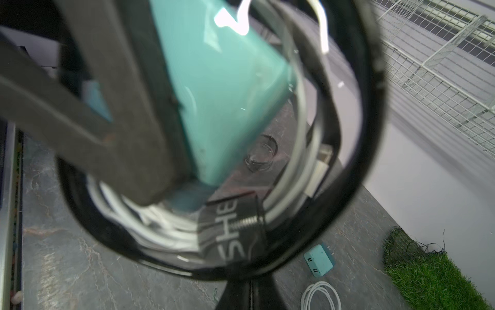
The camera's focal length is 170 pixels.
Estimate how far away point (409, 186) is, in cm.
46.9
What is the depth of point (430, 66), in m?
0.396
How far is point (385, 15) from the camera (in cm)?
43.7
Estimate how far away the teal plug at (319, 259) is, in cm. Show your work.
True size ≈ 5.1 cm
Endpoints: (308, 266), (330, 253)
Apparent size = √((330 − 308)² + (266 − 253)²) = 26 px
Depth = focal length × true size ÷ apparent size = 170 × 5.1 ÷ 26 = 33.3 cm
